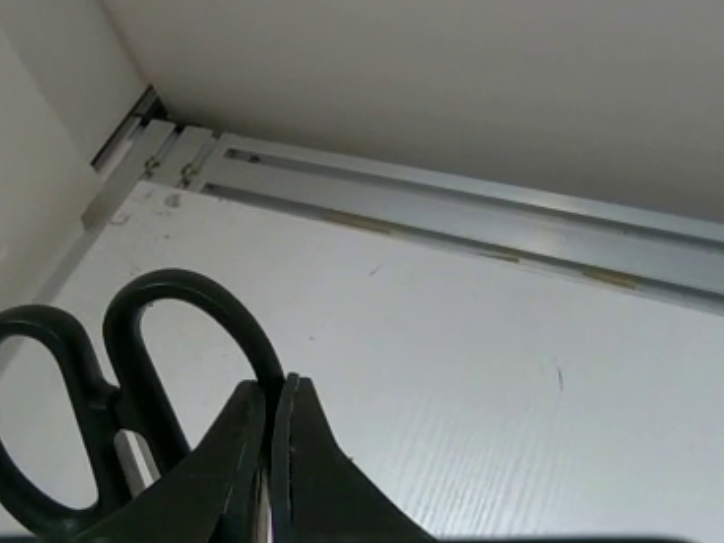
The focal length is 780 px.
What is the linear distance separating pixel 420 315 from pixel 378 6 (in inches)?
5.88

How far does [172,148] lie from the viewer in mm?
496

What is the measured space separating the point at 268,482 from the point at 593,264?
1.021 ft

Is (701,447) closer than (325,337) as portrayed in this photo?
Yes

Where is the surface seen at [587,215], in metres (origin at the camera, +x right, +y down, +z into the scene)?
(0.112, -0.028, 0.399)

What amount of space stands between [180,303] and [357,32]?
0.546ft

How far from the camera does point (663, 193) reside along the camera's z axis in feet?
1.317

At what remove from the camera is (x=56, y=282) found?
43.5cm

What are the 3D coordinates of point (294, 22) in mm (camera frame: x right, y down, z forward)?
(-36, -130, 409)

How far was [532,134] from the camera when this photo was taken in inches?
16.01

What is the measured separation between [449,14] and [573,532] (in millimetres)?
232

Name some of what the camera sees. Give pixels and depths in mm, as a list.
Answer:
- black-handled scissors [50,412]: 380 mm
- aluminium rail [559,223]: 402 mm

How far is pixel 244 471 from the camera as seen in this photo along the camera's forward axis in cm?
9.6

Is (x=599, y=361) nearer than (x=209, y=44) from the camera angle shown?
Yes

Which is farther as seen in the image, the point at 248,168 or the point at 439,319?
the point at 248,168

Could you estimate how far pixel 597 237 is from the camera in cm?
39.1

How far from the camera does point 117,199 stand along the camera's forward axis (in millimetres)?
469

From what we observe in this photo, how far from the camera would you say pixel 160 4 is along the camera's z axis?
0.437 m
